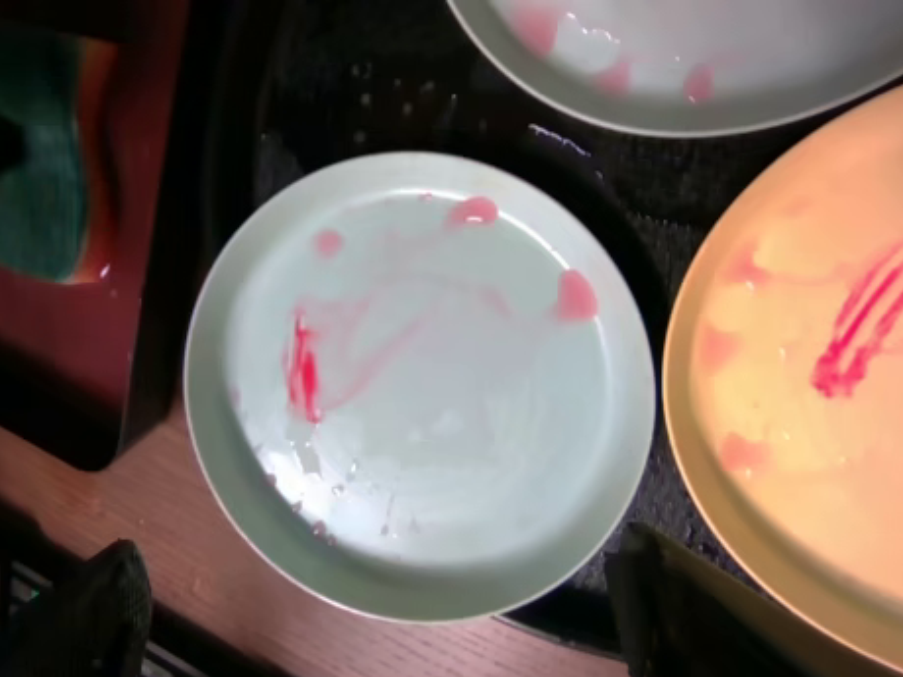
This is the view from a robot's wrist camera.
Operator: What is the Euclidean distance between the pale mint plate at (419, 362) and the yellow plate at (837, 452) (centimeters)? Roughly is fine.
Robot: 15 cm
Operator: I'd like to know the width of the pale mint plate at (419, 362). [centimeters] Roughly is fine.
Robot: 19 cm
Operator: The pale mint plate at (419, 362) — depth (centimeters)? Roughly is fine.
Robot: 27 cm
